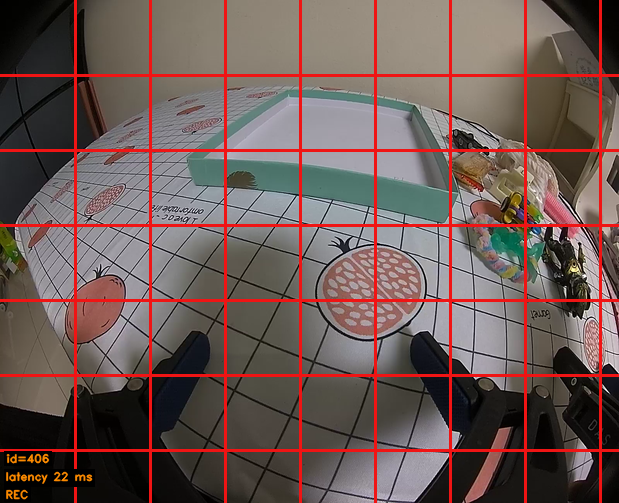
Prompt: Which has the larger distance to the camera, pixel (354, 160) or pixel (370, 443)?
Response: That would be pixel (354, 160).

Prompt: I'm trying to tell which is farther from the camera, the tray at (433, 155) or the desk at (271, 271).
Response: The tray, I'd say.

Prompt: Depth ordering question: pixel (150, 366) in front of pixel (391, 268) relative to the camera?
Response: yes

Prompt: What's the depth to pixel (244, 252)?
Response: Roughly 16.5 centimeters.

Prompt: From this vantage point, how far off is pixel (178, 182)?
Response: About 23.2 centimeters from the camera.

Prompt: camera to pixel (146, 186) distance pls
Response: 23.8 centimeters.

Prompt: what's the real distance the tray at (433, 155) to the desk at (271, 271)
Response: That's roughly 23.0 centimeters.

